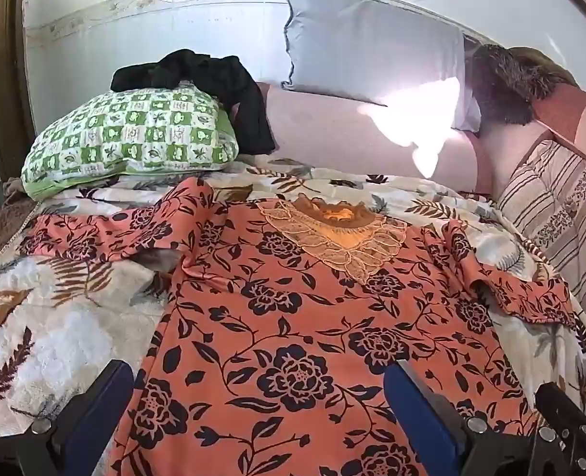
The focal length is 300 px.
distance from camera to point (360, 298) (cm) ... 38
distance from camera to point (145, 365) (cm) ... 25
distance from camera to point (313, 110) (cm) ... 72
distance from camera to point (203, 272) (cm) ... 38
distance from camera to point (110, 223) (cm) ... 46
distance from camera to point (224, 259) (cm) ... 42
